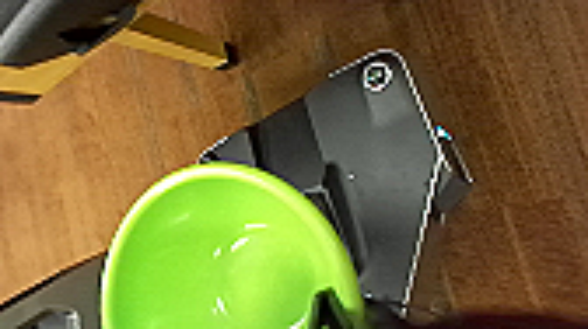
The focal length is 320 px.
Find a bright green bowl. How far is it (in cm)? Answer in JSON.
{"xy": [229, 253], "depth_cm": 17.5}
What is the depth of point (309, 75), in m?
1.018
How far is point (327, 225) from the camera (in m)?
0.152
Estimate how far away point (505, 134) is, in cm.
76.3
